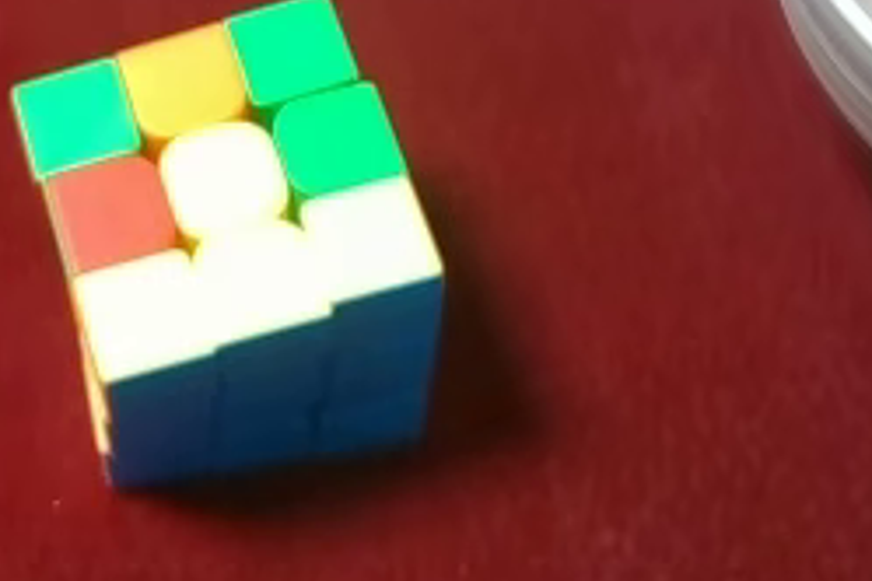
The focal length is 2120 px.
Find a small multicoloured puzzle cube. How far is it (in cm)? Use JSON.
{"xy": [246, 250], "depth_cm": 32.1}
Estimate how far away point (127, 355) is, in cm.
31.4
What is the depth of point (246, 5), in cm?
40.9
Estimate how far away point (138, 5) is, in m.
0.411
